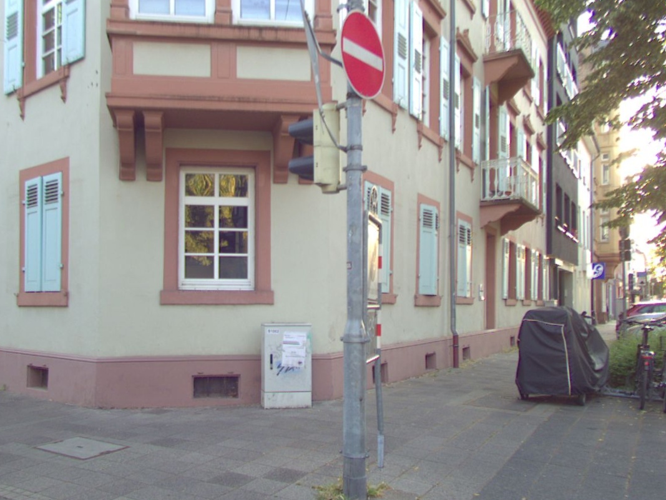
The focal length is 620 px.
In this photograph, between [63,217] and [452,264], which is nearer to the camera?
[63,217]

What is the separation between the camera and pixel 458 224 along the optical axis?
1372cm

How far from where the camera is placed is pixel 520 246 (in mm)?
19722

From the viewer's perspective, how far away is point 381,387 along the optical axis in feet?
31.2

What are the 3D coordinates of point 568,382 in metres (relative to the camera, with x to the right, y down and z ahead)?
(2.97, 1.66, 8.37)

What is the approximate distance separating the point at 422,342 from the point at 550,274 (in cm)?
1551

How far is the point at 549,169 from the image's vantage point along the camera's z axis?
24.8 metres

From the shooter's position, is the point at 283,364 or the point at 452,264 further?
the point at 452,264

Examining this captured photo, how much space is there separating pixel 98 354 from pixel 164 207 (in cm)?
199

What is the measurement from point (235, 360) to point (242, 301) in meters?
0.75

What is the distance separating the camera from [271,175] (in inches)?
322

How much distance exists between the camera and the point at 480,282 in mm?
15566

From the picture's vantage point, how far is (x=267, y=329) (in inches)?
307

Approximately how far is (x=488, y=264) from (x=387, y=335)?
23.6 feet

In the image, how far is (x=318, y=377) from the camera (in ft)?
26.5

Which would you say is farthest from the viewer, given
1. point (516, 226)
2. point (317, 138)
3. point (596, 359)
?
point (516, 226)

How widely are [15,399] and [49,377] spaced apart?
0.75 metres

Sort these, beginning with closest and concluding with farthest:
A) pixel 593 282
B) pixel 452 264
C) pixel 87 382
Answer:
pixel 87 382
pixel 452 264
pixel 593 282

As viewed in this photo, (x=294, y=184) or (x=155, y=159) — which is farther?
(x=294, y=184)

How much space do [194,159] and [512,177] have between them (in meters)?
11.7

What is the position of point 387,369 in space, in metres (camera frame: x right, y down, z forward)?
(0.84, 1.82, 9.91)

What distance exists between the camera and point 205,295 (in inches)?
309

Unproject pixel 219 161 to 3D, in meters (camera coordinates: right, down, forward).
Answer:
(-1.48, -1.12, 8.04)
